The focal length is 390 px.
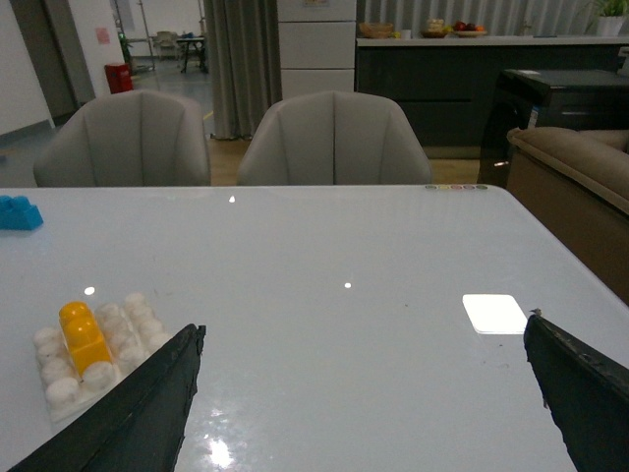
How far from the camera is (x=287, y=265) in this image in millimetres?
612

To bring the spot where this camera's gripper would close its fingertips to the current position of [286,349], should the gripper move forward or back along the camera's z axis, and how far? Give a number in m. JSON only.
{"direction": "forward", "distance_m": 0.357}

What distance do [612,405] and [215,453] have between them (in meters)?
0.35

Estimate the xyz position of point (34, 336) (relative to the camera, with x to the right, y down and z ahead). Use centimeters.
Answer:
(-31.7, 10.9, 43.8)

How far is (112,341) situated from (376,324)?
12.08 inches

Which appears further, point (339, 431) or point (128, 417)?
point (339, 431)

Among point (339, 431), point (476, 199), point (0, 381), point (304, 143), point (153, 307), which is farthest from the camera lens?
point (304, 143)

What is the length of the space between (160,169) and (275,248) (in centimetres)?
54.9

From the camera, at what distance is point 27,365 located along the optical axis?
0.44 metres

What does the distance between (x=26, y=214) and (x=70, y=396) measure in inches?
19.54

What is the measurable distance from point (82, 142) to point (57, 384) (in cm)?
88.0

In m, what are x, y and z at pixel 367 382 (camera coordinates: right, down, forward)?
(0.056, 0.151, 0.416)

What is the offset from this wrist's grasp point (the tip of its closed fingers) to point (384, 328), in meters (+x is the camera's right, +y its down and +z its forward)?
(0.079, 0.087, 0.386)

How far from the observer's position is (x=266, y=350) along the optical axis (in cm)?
45.7

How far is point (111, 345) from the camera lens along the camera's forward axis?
42.2 centimetres

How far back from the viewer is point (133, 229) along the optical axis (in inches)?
28.51

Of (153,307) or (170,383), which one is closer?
(170,383)

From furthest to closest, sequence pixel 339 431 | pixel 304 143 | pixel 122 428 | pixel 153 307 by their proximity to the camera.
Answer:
1. pixel 304 143
2. pixel 153 307
3. pixel 339 431
4. pixel 122 428

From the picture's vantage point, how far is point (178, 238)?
69.7cm

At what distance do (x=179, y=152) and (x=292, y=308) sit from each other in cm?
64.8

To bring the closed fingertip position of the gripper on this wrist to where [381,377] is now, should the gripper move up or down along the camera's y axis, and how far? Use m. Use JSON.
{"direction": "down", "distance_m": 0.125}

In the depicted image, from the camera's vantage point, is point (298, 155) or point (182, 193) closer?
point (182, 193)

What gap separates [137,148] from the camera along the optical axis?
104.8 centimetres

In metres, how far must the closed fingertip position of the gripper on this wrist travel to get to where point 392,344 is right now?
0.39

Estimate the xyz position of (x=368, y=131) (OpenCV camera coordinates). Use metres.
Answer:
(0.133, -0.274, 0.978)

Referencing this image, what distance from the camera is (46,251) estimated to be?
660mm

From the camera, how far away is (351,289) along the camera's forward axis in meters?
0.56
